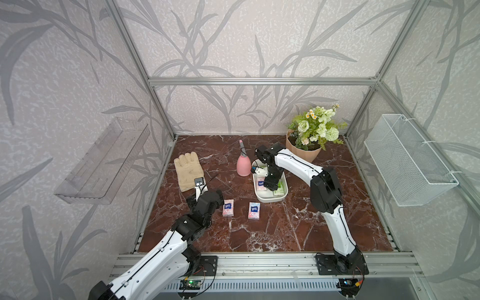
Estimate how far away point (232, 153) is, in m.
1.134
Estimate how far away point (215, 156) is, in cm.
112.4
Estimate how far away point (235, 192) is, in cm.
96.3
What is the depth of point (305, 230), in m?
0.843
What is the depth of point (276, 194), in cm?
92.9
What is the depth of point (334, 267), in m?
0.741
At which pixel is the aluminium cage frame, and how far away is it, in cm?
(340, 266), 66.5 cm
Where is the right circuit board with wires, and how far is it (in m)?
(348, 287), 0.723 m
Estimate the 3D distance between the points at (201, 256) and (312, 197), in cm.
46.7
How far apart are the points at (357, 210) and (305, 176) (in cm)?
50.2
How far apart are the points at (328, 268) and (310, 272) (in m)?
0.073
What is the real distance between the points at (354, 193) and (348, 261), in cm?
41.4
